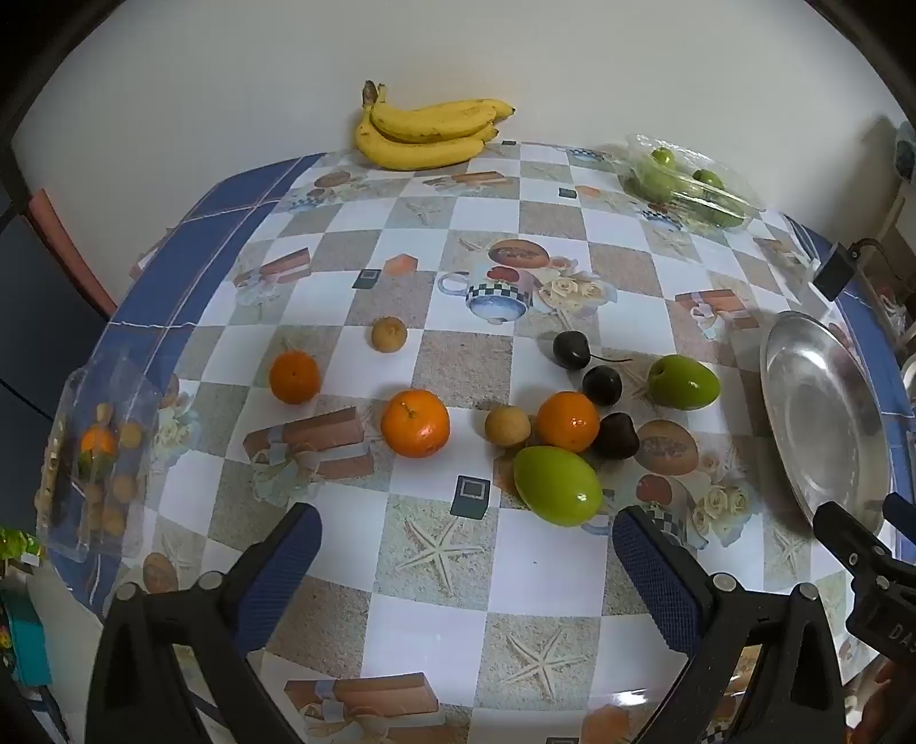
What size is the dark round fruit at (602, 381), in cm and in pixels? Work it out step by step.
Real size ~ 2.6 cm
Opposite edges: (602, 365), (602, 406)
Apparent size = 406 - 365 = 41 px
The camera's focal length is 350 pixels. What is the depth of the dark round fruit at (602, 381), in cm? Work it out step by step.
Depth = focal length * real size / apparent size = 350 * 2.6 / 41 = 22.2 cm
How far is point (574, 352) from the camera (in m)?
0.23
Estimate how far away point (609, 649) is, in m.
0.15
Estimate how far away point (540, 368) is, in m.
0.24
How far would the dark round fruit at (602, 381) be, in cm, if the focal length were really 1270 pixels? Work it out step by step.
Depth = focal length * real size / apparent size = 1270 * 2.6 / 41 = 80.5 cm
